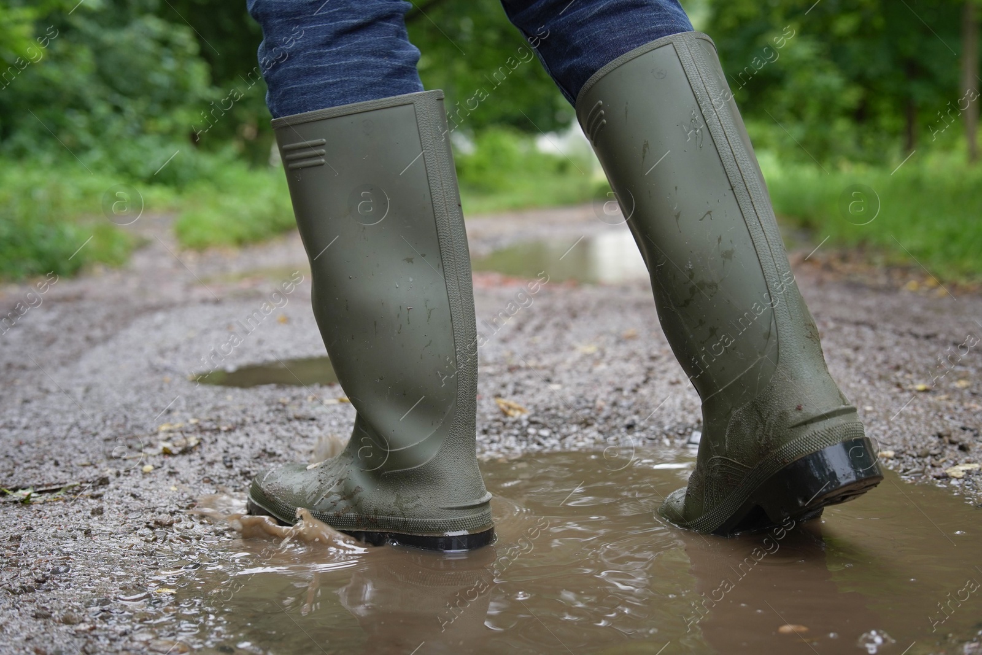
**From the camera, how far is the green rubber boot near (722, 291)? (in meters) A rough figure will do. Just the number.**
0.99

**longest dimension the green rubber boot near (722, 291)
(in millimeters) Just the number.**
381

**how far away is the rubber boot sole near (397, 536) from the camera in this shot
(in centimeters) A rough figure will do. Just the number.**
102

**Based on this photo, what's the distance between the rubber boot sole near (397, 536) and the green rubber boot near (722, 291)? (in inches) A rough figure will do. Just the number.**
13

